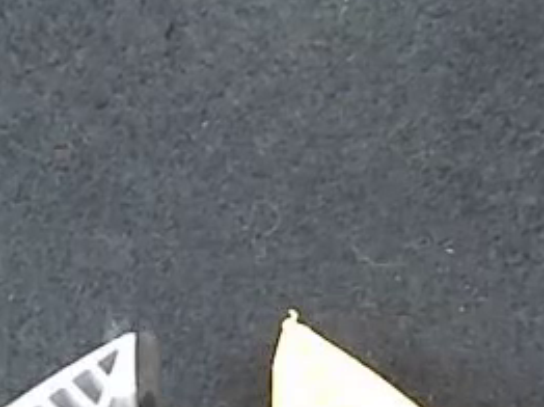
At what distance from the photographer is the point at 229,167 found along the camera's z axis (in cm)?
15.6

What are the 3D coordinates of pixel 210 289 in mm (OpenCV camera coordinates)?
(-10, 14, 153)

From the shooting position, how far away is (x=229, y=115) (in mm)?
158

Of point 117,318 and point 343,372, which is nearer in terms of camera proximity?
point 343,372

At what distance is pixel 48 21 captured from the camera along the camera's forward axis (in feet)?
0.52

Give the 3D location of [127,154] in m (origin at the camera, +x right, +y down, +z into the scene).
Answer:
(-0.024, -0.008, 0.156)

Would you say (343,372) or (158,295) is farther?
(158,295)

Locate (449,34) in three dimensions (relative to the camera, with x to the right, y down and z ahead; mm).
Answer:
(30, -28, 161)

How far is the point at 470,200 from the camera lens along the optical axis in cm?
15.6

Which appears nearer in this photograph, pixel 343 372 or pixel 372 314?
pixel 343 372

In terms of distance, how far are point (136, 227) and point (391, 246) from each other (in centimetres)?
4.2

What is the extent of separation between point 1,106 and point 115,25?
0.078 feet

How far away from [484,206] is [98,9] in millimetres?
72

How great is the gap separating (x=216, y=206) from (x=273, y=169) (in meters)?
0.01

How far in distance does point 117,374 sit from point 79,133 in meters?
0.05

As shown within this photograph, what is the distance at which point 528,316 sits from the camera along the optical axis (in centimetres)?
15.3

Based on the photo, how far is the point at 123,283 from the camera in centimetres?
15.2

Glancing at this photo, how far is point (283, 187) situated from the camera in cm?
15.6

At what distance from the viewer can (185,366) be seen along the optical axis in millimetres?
150

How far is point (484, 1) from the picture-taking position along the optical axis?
16.2 cm
